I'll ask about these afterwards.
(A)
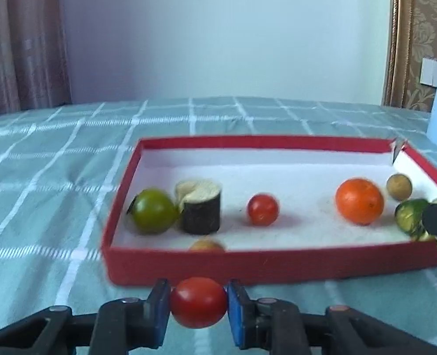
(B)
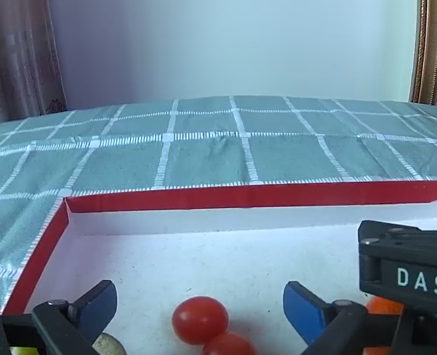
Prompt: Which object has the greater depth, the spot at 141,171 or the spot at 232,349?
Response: The spot at 141,171

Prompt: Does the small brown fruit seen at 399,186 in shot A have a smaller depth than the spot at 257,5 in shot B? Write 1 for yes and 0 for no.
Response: 1

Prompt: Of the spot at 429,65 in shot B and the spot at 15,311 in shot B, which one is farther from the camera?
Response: The spot at 429,65 in shot B

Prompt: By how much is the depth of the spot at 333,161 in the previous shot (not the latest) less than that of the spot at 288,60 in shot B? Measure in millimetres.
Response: 594 millimetres

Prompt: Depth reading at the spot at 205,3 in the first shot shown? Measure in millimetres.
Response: 1063 millimetres

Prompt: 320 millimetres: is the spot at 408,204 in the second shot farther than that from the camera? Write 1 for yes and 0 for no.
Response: 0

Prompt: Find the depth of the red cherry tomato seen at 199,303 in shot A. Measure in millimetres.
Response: 135 millimetres

